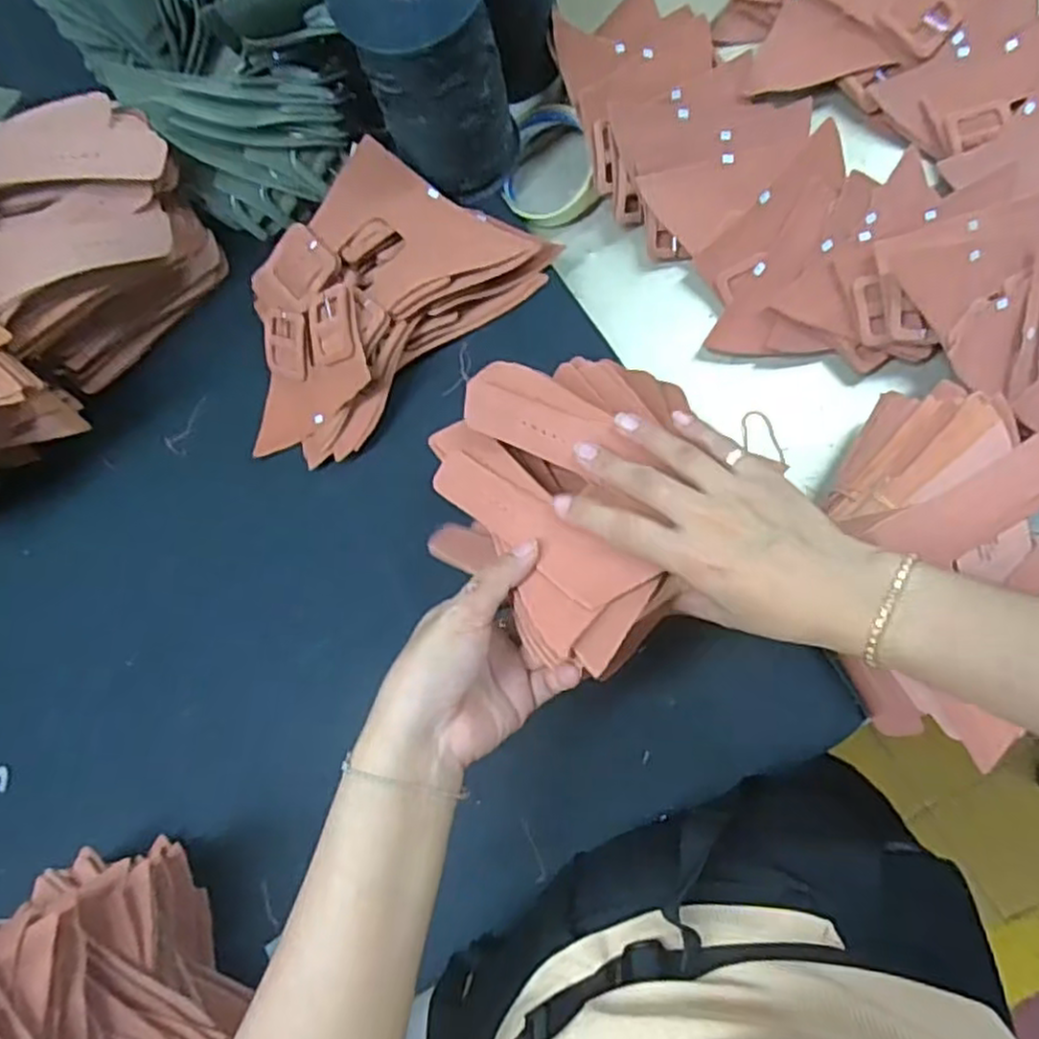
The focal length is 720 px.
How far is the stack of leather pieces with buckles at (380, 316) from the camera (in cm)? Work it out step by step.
Edge pixels: (458, 205), (253, 457)
Physical size ≈ 25.0 cm
Size in pixels = √((458 − 253)² + (457 − 205)²) = 325 px
Depth = focal length × physical size ÷ size in pixels = 720 × 25.0 ÷ 325 = 55.4 cm
